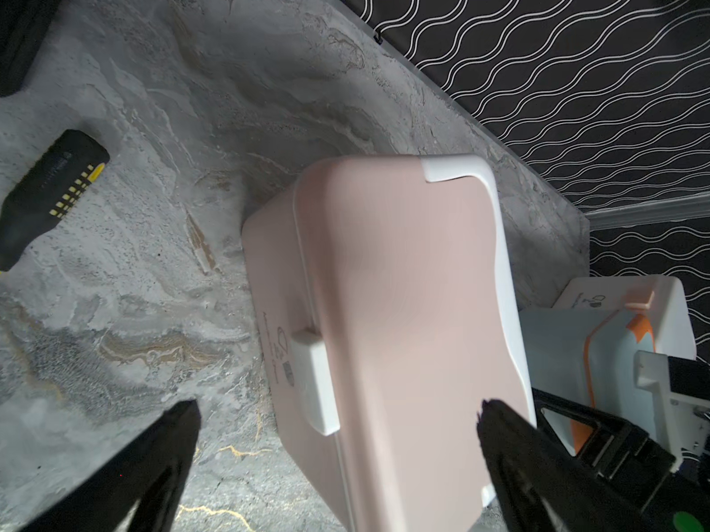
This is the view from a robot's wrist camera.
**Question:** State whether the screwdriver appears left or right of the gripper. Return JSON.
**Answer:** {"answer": "left"}

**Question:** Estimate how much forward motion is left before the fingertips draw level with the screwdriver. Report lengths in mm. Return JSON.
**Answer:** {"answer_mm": 113}

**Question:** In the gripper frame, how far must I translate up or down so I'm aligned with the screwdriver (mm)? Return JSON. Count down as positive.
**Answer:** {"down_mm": -34}

